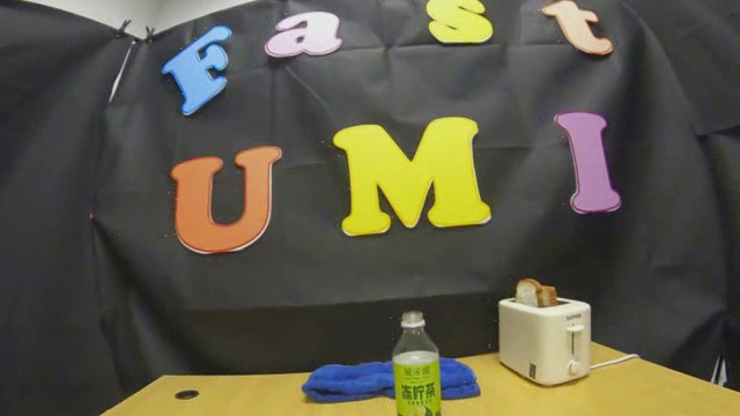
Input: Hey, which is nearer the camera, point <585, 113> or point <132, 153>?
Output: Point <585, 113>
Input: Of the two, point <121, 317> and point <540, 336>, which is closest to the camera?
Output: Point <540, 336>
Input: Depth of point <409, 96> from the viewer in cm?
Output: ~89.1 centimetres
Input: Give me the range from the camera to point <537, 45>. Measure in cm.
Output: ~87.8 centimetres
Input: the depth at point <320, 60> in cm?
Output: ~95.5 centimetres
